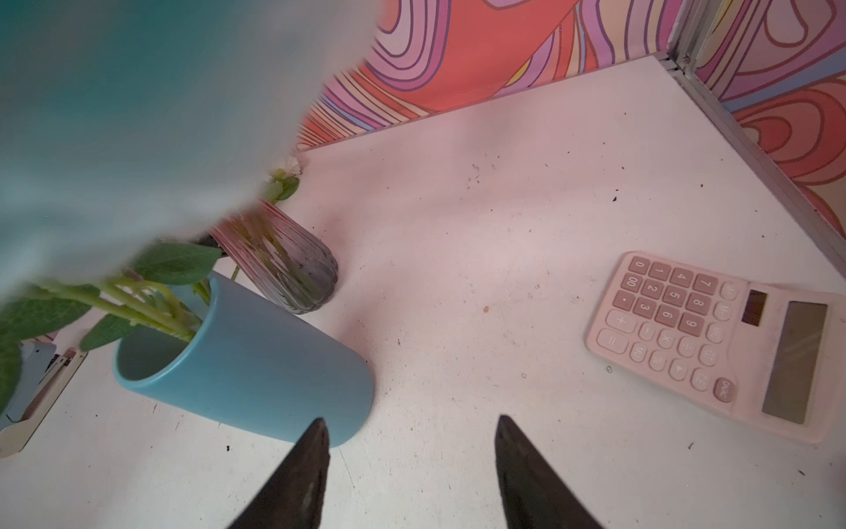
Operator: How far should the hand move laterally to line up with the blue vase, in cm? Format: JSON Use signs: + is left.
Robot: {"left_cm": 10.0}
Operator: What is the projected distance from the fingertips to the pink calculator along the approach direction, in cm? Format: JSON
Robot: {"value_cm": 13.9}
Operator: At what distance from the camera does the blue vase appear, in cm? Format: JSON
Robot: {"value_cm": 19.1}
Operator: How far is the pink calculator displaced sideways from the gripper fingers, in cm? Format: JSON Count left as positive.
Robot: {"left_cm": -26.0}
